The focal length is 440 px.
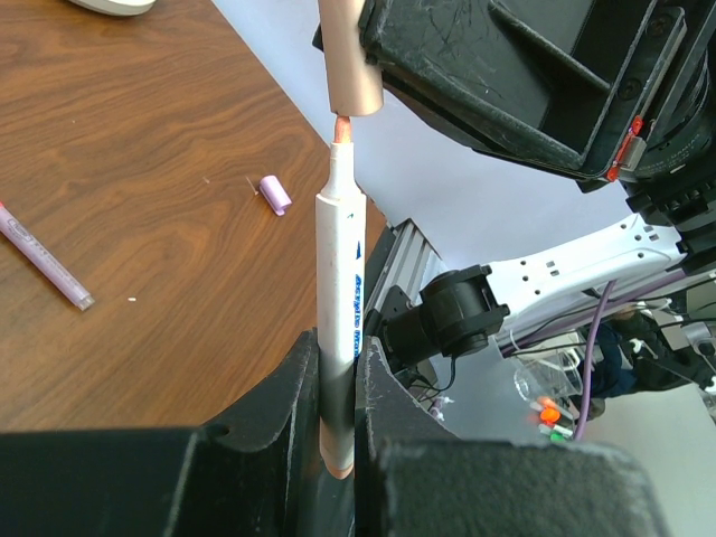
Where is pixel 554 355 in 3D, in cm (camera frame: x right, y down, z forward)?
(36.1, 15.8, 82.9)

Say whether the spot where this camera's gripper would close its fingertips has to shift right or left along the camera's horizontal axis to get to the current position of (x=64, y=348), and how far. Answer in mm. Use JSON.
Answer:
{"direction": "left", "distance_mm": 182}

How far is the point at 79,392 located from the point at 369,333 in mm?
320

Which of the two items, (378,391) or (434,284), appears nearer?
(378,391)

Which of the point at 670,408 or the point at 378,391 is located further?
the point at 670,408

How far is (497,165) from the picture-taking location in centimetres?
69.2

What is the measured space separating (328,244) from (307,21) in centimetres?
66.9

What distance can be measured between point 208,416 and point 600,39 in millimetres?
145

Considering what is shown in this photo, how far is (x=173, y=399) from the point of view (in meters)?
0.312

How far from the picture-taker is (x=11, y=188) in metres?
0.293

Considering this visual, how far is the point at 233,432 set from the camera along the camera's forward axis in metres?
0.071

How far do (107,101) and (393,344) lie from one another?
0.381 metres

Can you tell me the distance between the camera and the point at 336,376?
0.398 ft

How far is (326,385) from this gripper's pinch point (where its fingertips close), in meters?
0.026

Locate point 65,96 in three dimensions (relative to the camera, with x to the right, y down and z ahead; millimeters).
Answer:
(-249, -145, 358)

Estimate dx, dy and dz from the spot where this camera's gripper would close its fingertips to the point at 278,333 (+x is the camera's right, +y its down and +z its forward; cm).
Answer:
(-7.6, 3.5, 27.1)

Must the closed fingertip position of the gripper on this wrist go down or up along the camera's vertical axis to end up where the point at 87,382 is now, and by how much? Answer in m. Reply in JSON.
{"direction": "down", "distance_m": 0.045}

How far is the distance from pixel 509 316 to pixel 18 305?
1.346 feet

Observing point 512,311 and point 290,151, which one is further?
point 290,151

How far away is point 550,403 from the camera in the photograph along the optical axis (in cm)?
82.4

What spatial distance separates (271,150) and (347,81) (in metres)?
0.488

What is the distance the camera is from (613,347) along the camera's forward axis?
1.272 metres

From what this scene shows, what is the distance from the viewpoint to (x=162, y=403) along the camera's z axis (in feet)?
1.000

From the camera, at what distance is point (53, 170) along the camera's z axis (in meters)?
0.321

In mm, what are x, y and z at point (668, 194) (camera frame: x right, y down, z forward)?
(167, -43, 238)

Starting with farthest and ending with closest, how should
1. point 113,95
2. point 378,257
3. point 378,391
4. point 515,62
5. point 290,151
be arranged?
point 378,257, point 290,151, point 113,95, point 515,62, point 378,391

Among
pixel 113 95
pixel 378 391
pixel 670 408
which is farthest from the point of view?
pixel 670 408
